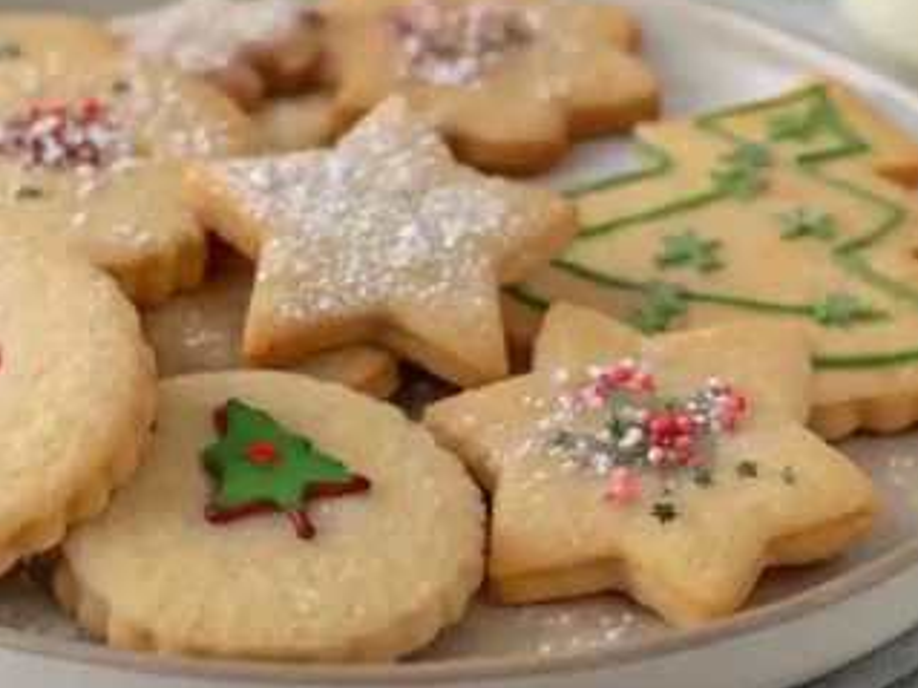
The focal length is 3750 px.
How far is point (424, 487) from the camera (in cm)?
53.8
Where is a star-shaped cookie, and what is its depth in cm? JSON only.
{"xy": [654, 467], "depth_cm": 54.5}
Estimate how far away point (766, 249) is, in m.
0.60
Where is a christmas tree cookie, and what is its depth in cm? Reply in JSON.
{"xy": [804, 260], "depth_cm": 59.9}
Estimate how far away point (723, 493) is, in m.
0.54
